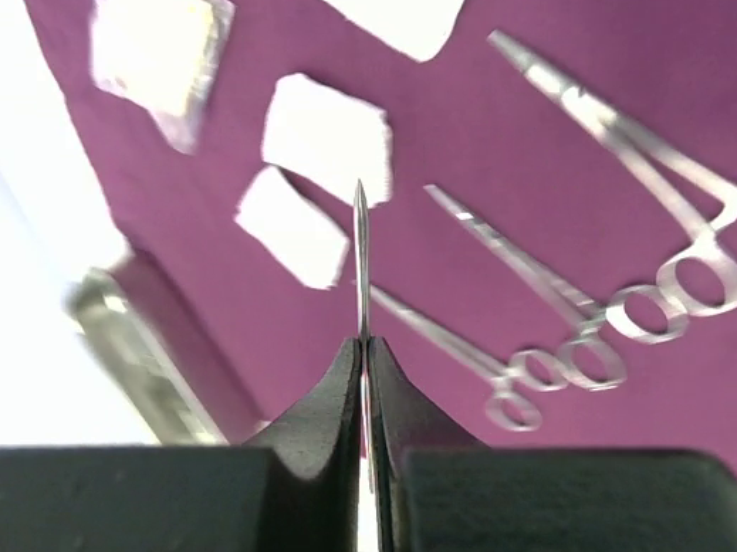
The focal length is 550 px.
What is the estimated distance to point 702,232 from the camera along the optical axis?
20.1 cm

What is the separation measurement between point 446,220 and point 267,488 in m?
0.239

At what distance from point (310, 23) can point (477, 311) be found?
0.166 metres

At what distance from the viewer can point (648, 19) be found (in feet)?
0.601

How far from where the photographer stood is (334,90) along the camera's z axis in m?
0.274

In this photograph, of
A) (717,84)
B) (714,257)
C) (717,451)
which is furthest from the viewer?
(717,451)

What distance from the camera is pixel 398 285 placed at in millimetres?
310

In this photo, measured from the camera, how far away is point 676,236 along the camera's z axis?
20.7 centimetres

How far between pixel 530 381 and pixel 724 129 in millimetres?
147

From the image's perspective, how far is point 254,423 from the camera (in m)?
0.478

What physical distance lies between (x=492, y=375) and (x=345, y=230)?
0.114 m

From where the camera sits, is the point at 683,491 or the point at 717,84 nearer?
the point at 683,491

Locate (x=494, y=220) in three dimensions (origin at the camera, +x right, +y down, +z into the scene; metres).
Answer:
(0.058, -0.025, 0.254)

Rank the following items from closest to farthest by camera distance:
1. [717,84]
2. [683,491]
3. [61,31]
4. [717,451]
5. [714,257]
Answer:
[683,491], [717,84], [714,257], [717,451], [61,31]

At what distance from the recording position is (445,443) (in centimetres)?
8.3

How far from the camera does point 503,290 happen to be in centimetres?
26.8

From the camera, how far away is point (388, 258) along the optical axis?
306 millimetres

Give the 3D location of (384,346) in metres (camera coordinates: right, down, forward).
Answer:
(0.004, 0.019, 0.144)

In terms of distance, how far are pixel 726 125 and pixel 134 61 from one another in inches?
12.17

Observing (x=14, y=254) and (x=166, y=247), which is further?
(x=14, y=254)

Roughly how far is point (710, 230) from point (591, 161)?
0.164ft

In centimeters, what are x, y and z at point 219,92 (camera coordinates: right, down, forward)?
(-8.9, -11.0, 33.0)
